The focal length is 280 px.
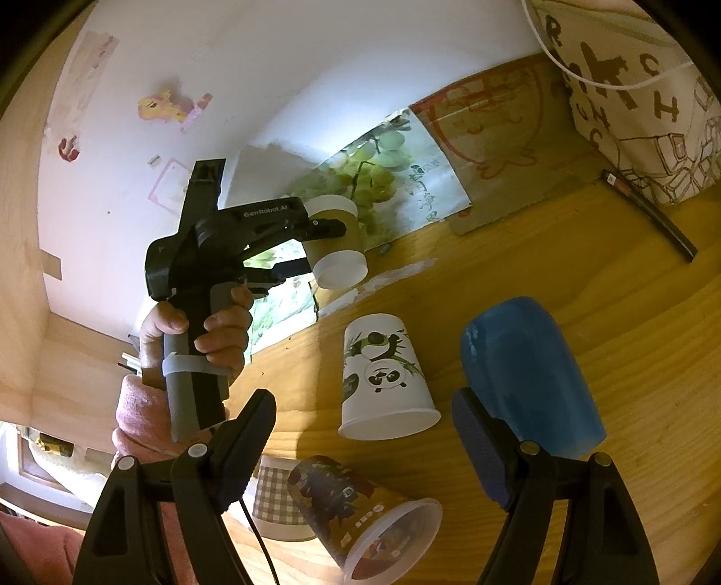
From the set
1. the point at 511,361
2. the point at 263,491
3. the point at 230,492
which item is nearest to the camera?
the point at 230,492

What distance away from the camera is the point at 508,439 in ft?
0.253

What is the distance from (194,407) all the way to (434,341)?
7.54 inches

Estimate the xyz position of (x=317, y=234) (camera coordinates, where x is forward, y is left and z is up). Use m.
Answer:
(0.239, 0.043, 0.075)

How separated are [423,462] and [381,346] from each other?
0.103m

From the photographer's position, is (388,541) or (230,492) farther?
(388,541)

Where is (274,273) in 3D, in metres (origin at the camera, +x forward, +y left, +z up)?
(0.274, 0.094, 0.046)

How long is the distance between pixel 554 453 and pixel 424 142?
0.275 m

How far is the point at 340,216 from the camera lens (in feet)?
0.867

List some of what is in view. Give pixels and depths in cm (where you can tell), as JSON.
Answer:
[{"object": "checked cup", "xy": [274, 499], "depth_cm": 21.0}, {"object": "lettered paper bag", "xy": [631, 103]}, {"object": "wooden table", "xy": [563, 278], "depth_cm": 17.5}, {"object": "panda cup", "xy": [383, 377], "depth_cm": 18.0}, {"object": "blue cup", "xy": [527, 368], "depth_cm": 12.8}, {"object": "dark printed cup", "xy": [364, 512], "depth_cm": 14.5}]

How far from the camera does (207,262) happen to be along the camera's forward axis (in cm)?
17.5

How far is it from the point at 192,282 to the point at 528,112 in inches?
13.66

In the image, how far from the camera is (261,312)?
0.427 m

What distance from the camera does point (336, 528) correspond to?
0.469 ft

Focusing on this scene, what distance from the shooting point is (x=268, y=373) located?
0.368 metres

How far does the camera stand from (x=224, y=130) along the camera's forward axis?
0.193 meters

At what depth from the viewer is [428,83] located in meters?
0.174

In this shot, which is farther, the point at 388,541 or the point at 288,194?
the point at 288,194
